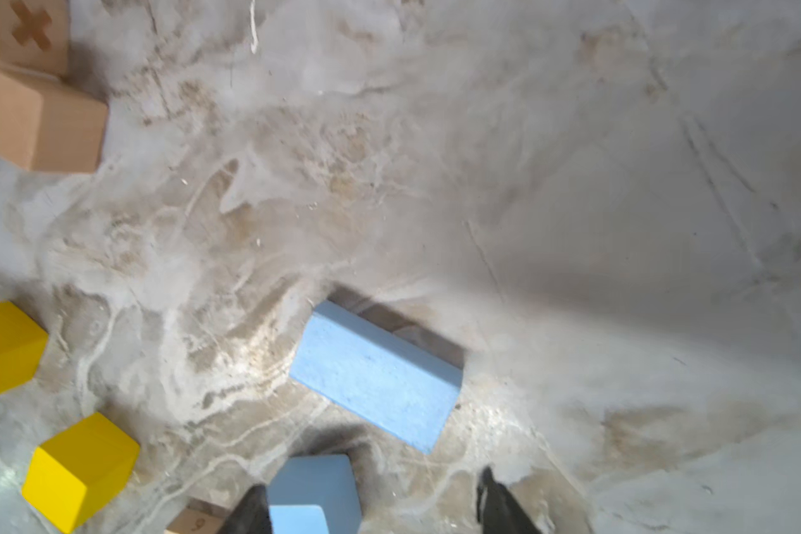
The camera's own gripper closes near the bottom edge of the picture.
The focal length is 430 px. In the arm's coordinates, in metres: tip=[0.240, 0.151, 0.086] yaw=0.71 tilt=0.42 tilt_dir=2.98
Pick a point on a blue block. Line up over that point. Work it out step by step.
Blue block: at (380, 376)
Going straight down, the gripper lands at: (425, 393)
Error right in the image ~ -0.016 m
Error up in the image ~ 0.004 m
Image right, in the arm's axes = (cos(yaw), sin(yaw)) = (cos(0.71), sin(0.71)) = (0.758, 0.652)
Image up, in the arm's axes = (-sin(yaw), cos(yaw)) = (-0.652, 0.758)
Move = error right * image right + error up * image up = -0.016 * (0.758, 0.652) + 0.004 * (-0.652, 0.758) = (-0.015, -0.007) m
Goal = tip + move = (0.240, 0.151) + (-0.015, -0.007) = (0.225, 0.144) m
Length of the move = sqrt((-0.015)**2 + (-0.007)**2) = 0.017 m
Already lined up (within 0.02 m)? 0.017 < 0.02, so yes
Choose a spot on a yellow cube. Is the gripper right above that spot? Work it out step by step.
Yellow cube: at (80, 466)
Going straight down, the gripper lands at: (425, 393)
Error right in the image ~ -0.149 m
Error up in the image ~ -0.046 m
Image right, in the arm's axes = (cos(yaw), sin(yaw)) = (cos(0.71), sin(0.71)) = (0.758, 0.652)
Image up, in the arm's axes = (-sin(yaw), cos(yaw)) = (-0.652, 0.758)
Move = error right * image right + error up * image up = -0.149 * (0.758, 0.652) + (-0.046) * (-0.652, 0.758) = (-0.083, -0.132) m
Goal = tip + move = (0.240, 0.151) + (-0.083, -0.132) = (0.157, 0.019) m
Length of the move = sqrt((-0.083)**2 + (-0.132)**2) = 0.156 m
Lined up (within 0.02 m)? 0.156 >= 0.02, so no
